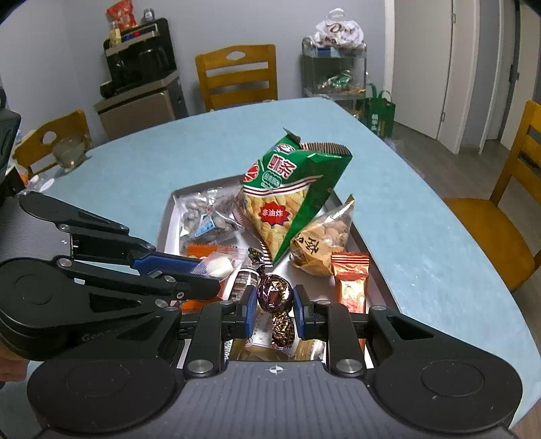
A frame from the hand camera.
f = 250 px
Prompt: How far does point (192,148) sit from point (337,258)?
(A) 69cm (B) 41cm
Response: (B) 41cm

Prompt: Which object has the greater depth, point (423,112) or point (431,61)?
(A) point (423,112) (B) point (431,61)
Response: (A) point (423,112)

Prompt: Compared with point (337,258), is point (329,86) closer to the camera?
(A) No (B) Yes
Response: (A) No

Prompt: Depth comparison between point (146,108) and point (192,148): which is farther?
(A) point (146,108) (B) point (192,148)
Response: (A) point (146,108)

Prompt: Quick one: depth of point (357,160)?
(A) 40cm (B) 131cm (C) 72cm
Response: (A) 40cm

